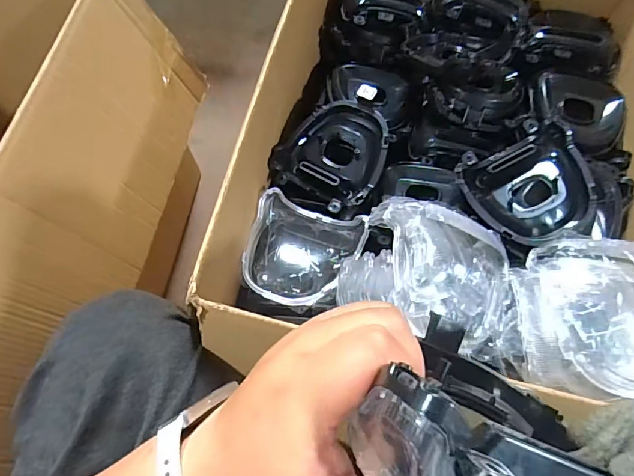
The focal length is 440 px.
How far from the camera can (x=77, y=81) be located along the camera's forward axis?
0.487 metres

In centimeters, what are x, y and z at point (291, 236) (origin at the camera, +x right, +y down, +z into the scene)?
(-3.2, -0.2, 55.5)

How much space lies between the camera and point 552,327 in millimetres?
402

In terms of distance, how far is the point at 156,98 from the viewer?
60.6 centimetres

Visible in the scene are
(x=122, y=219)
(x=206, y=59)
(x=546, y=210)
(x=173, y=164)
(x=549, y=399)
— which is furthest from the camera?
(x=206, y=59)

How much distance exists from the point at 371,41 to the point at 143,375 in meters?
0.531

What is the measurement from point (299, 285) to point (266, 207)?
0.344ft

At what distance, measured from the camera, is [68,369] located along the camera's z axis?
35.6 centimetres

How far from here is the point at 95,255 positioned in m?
0.522

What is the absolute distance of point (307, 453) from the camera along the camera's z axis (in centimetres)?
16.3

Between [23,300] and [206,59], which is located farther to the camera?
[206,59]

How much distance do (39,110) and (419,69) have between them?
0.463m

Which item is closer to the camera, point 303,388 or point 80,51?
point 303,388

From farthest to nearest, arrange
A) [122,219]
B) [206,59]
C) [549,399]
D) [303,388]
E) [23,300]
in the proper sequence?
[206,59], [122,219], [23,300], [549,399], [303,388]

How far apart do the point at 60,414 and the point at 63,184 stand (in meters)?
0.244

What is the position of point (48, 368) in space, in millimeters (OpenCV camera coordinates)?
(-221, 108, 364)

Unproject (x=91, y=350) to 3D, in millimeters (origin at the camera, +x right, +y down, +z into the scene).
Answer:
(-183, 91, 359)

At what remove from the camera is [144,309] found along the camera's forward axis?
403 millimetres

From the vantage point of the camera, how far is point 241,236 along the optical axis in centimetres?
47.9

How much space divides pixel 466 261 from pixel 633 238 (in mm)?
266

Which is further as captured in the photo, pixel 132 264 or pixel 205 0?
pixel 205 0

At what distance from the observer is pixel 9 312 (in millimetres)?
432

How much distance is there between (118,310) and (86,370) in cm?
5.8
